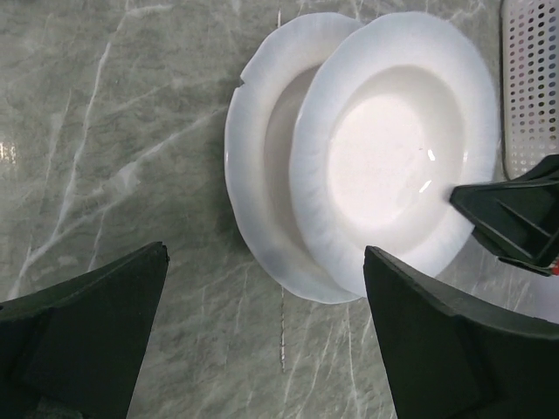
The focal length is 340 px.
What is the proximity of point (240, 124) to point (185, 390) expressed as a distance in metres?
0.175

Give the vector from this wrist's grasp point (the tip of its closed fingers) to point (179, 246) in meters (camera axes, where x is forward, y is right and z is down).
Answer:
(0.069, -0.057, 0.005)

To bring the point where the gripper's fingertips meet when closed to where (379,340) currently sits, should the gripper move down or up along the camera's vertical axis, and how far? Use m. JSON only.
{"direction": "down", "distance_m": 0.030}

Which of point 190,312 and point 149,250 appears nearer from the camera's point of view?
point 149,250

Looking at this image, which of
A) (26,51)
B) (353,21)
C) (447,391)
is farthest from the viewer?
(353,21)

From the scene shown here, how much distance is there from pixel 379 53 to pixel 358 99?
2.9cm

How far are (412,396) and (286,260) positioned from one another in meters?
0.132

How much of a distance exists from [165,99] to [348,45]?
0.369ft

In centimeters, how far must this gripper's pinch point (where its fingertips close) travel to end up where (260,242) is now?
5.8

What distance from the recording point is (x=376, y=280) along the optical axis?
0.420 ft

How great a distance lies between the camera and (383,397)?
1.168 feet

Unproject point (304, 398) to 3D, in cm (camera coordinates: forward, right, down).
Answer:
(28.8, 2.2, 15.9)

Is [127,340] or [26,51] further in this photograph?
[26,51]

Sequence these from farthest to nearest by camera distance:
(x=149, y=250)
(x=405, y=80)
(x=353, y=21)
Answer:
(x=353, y=21), (x=405, y=80), (x=149, y=250)

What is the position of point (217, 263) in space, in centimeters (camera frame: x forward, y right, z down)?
(23.5, -4.1, 3.5)

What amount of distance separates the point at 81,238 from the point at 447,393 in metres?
0.183

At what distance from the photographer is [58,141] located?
177mm

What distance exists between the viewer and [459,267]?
1.470 ft

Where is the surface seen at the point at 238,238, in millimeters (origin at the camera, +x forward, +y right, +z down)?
(244, -28, 19)

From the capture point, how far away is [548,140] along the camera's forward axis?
45.8 centimetres

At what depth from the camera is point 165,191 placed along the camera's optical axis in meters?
0.211

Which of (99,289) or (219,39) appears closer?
(99,289)

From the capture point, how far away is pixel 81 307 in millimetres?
86

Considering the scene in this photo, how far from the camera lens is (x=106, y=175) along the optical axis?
7.52 inches

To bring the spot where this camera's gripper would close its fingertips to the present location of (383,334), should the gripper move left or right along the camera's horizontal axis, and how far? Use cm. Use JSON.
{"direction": "right", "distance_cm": 4.3}

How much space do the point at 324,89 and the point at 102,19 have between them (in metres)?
0.129

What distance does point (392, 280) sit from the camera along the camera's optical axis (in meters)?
0.110
